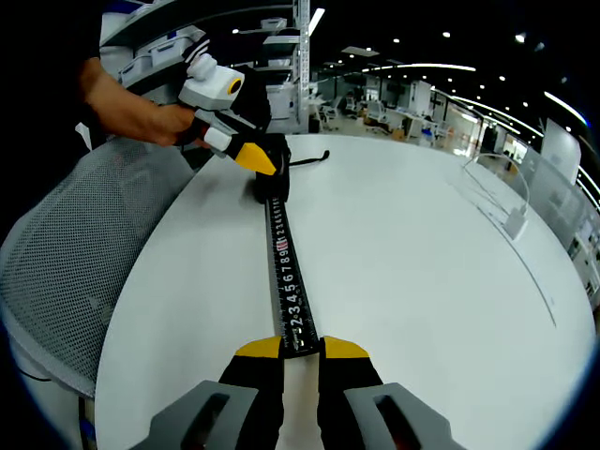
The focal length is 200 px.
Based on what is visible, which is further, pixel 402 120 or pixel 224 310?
pixel 402 120

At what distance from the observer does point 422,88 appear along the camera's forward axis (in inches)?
129.78

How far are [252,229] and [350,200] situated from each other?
141mm

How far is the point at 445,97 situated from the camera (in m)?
3.015

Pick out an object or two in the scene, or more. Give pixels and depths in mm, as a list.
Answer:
- blade (283, 263): 166 mm

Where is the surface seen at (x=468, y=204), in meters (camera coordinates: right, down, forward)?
(0.337, -0.068, 0.299)

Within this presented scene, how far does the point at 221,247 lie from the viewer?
0.651ft

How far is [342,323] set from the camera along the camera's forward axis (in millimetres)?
142

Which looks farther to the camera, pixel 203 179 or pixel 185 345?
pixel 203 179

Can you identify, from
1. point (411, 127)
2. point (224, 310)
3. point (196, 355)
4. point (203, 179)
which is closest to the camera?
point (196, 355)

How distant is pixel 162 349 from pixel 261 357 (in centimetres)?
10.5

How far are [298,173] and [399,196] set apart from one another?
0.577 feet

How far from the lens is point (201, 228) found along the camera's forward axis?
22.4cm

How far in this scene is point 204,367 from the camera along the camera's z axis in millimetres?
109

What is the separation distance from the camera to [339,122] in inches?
152.93

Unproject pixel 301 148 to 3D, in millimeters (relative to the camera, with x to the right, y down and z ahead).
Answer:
(-5, -219, 451)

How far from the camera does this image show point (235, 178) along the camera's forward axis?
1.059 ft

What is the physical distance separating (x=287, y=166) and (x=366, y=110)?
4921 mm
